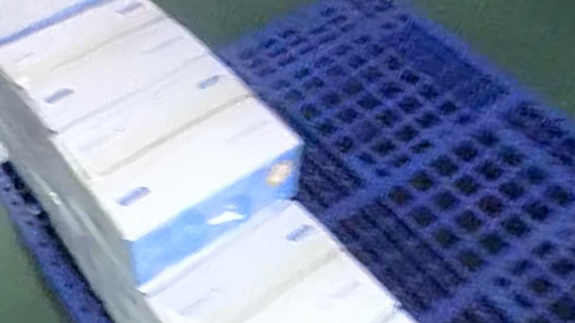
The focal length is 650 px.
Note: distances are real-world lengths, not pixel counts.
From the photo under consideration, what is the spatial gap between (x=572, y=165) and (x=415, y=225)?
35.5cm

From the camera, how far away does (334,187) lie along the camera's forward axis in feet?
4.498

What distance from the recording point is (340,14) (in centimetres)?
165.3

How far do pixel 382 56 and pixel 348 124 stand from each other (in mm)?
220

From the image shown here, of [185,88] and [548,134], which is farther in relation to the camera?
[548,134]

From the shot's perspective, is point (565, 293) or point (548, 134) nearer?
point (565, 293)

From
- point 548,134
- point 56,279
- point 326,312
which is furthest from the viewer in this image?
point 548,134

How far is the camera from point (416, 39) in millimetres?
1615

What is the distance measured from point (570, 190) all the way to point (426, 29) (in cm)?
50.8

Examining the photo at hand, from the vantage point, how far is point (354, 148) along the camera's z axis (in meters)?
1.421

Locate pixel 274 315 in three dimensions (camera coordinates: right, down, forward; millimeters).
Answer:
(-17, 188, 790)

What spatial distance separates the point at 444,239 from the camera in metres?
1.305

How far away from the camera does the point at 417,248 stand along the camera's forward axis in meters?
1.290

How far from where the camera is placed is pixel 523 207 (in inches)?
53.06

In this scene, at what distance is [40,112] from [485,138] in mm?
986

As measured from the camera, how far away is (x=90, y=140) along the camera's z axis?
77.6cm

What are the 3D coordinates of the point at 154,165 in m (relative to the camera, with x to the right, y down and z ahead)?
(-0.156, 0.004, 0.749)

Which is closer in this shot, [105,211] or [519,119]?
[105,211]

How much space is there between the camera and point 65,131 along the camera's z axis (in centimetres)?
77.6

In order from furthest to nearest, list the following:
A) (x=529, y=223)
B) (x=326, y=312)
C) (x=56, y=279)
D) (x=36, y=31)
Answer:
(x=529, y=223), (x=56, y=279), (x=36, y=31), (x=326, y=312)

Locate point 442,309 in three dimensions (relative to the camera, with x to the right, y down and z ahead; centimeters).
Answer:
(27.0, 26.4, 119.5)

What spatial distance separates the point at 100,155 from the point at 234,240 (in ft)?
0.675

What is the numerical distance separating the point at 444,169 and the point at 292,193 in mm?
613
